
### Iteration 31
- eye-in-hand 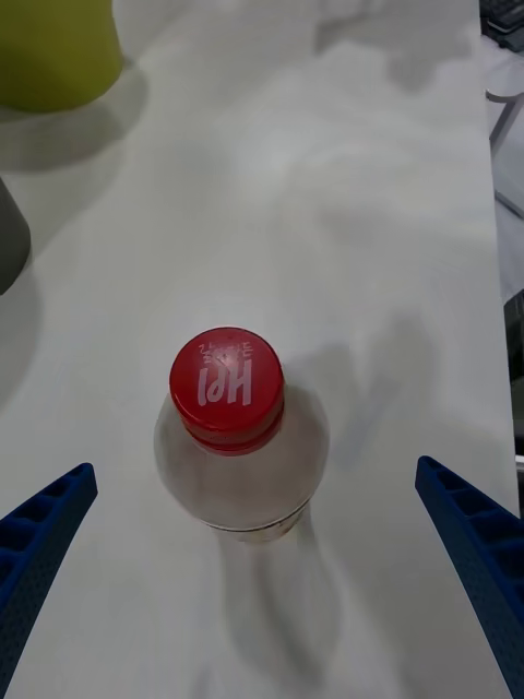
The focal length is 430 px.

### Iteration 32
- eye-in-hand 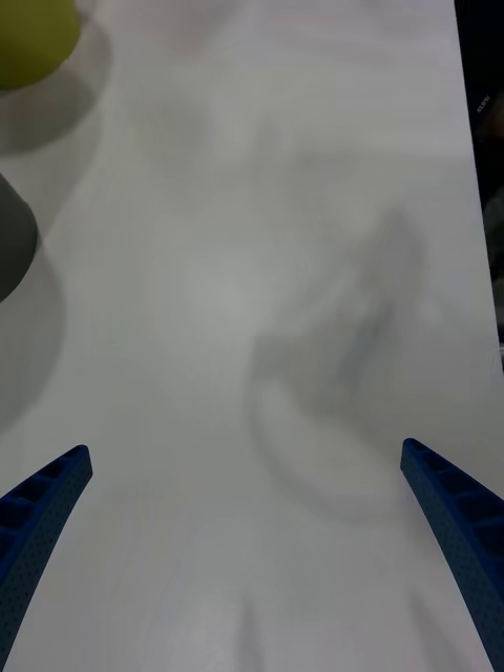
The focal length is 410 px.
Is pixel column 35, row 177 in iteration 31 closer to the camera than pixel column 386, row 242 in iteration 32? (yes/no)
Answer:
no
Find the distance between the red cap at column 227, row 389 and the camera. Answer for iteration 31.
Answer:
11.0 centimetres
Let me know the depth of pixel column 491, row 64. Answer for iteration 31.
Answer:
102.2 centimetres
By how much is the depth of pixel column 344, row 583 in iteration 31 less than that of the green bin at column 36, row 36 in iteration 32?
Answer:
16.9 centimetres
